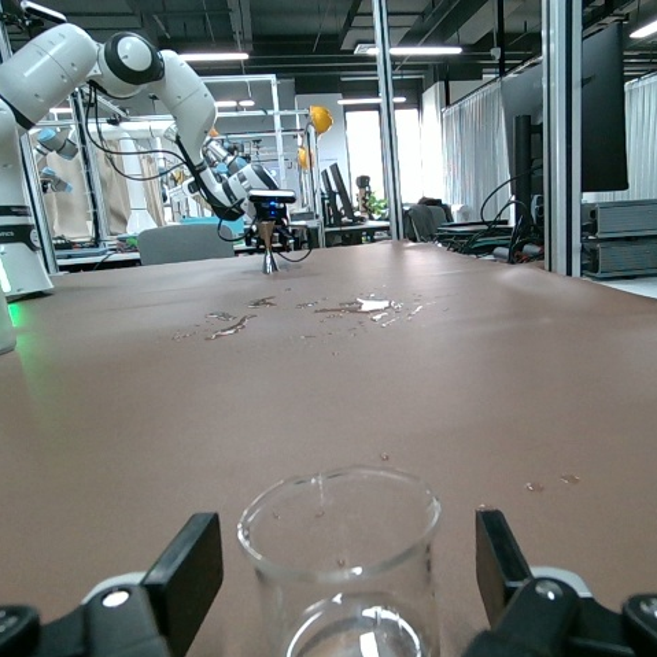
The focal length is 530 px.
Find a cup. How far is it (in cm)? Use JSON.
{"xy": [333, 541], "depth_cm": 20.8}
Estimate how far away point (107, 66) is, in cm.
111.2
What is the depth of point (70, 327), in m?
0.756
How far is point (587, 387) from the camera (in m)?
0.369
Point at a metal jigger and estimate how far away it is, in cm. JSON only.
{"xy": [266, 227], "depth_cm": 118.1}
